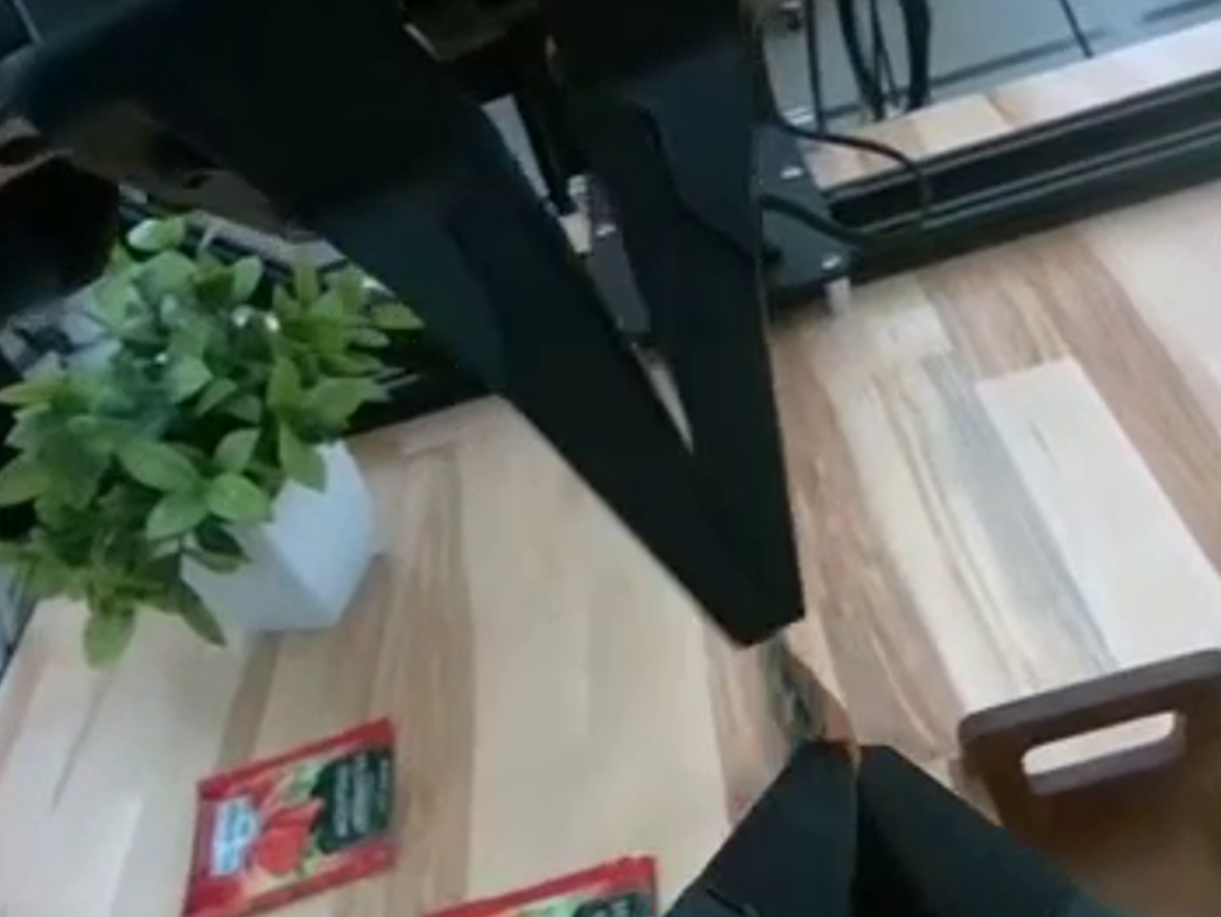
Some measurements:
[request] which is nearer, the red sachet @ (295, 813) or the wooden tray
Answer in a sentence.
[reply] Looking at the red sachet @ (295, 813) and the wooden tray, the camera sits closer to the wooden tray.
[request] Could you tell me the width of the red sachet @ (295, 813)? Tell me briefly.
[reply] The estimated width of the red sachet @ (295, 813) is 2.9 inches.
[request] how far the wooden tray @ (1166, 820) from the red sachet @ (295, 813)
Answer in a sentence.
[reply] Measured in 3D, the distance from the wooden tray @ (1166, 820) to the red sachet @ (295, 813) is 11.3 inches.
